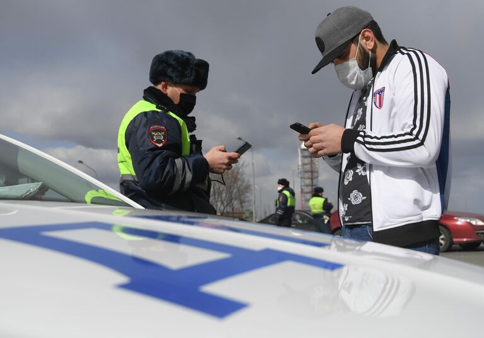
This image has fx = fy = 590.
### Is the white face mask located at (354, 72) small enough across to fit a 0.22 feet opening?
Nope

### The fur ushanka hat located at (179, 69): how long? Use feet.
0.8 feet

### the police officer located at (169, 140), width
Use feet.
1.6 feet

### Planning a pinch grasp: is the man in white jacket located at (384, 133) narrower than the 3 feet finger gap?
Yep

